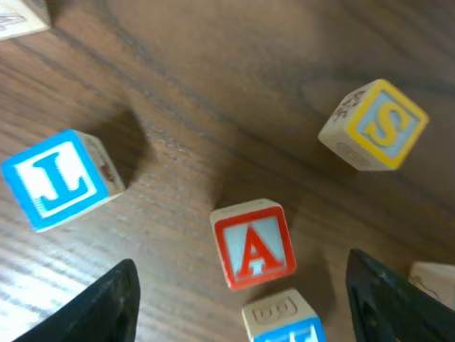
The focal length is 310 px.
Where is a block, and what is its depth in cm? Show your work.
Pixel: (372, 131)
Edges: (349, 162), (401, 92)
Span in the image = sqrt((401 - 349)**2 + (162 - 92)**2) = 87 px
Actual span ~ 3.9 cm
Depth = focal length * actual span / span in the image = 310 * 3.9 / 87 = 13.9 cm
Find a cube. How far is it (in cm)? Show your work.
Pixel: (62, 177)
Edges: (44, 141), (80, 214)
Span in the image = sqrt((80 - 44)**2 + (214 - 141)**2) = 81 px
Actual span ~ 3.1 cm
Depth = focal length * actual span / span in the image = 310 * 3.1 / 81 = 11.9 cm
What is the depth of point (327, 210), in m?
0.161
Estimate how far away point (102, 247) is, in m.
0.147
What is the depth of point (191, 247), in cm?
15.2
